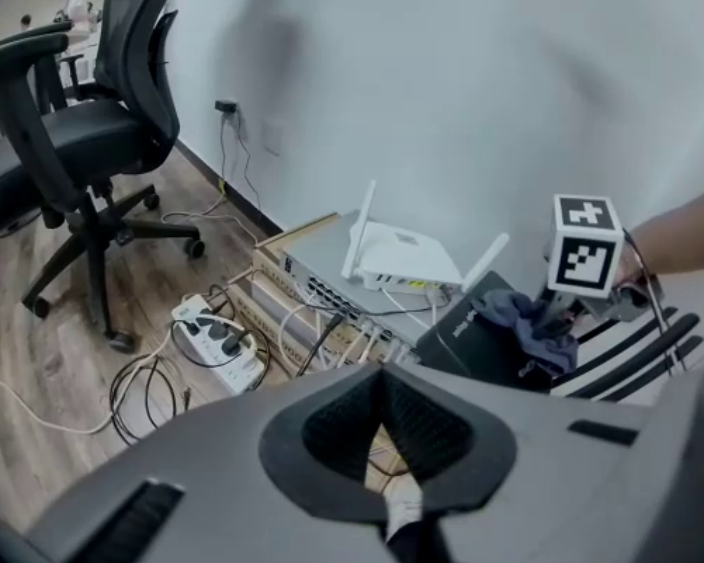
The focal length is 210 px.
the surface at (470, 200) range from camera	349 millimetres
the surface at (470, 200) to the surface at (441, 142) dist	124 millimetres
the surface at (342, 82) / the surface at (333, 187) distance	256 millimetres
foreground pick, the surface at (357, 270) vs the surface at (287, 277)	the surface at (357, 270)
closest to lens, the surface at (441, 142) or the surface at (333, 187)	the surface at (441, 142)
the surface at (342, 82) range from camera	353 millimetres
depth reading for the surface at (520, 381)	190 millimetres
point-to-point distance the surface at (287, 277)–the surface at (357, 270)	117 millimetres
